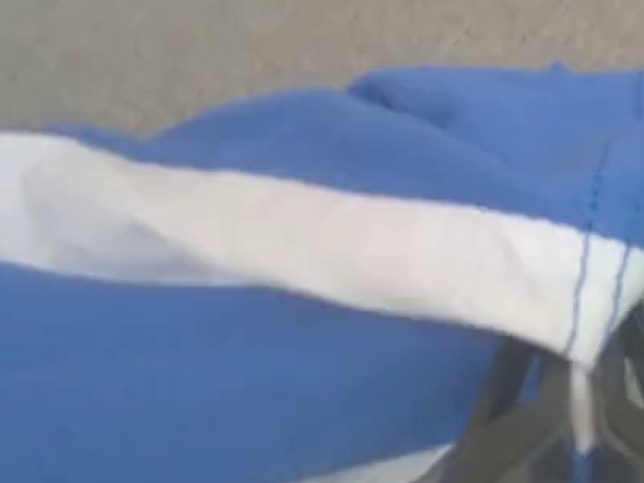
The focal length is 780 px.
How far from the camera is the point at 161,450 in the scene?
0.151 meters

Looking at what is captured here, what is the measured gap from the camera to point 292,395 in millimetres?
144

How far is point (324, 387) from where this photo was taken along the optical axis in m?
0.141

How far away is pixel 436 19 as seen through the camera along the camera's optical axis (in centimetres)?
22.7

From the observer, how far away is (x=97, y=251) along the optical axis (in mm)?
167

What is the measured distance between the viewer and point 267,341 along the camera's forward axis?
14.8 cm

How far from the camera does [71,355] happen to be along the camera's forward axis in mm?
162

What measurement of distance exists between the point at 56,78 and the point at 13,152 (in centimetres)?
8.8

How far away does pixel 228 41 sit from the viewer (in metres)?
0.247

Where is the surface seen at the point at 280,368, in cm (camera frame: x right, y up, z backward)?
(-0.6, -2.2, -14.5)

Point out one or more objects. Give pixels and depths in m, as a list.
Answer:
- garment (59, 348): 0.164 m

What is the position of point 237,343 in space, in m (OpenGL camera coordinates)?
(-0.014, -0.018, -0.150)

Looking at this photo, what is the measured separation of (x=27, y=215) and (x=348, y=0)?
0.368 ft
